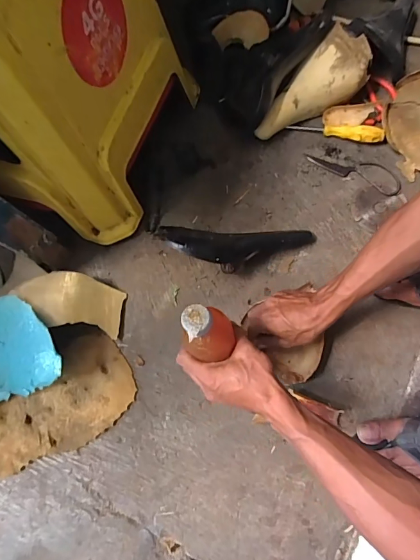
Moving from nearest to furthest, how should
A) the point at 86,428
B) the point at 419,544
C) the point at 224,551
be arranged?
the point at 419,544 → the point at 224,551 → the point at 86,428

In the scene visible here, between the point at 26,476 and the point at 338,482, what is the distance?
1.596 feet

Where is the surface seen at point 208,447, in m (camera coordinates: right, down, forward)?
(0.001, 0.266, 0.581)

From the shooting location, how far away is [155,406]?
610 millimetres

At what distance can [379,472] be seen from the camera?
1.132 ft

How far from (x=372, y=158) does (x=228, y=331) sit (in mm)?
467

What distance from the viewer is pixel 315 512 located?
0.538m

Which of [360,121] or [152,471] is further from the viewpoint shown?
[360,121]

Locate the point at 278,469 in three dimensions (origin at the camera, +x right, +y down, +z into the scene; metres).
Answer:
(0.110, 0.298, 0.563)

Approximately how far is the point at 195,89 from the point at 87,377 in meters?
0.550

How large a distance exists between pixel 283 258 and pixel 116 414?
0.378 m

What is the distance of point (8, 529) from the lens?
58.0 cm

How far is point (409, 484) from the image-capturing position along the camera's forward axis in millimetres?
334

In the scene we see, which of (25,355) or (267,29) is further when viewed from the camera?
(267,29)

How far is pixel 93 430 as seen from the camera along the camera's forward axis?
1.978 ft

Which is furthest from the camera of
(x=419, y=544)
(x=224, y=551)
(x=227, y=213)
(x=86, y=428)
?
(x=227, y=213)

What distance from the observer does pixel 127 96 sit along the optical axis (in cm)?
55.8

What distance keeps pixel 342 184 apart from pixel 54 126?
47.3 centimetres

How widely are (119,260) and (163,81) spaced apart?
29.7 centimetres

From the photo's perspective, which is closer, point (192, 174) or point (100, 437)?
point (100, 437)

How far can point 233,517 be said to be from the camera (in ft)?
1.800

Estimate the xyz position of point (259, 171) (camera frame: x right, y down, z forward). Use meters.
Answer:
(0.097, -0.197, 0.707)

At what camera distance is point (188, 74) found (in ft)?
2.334
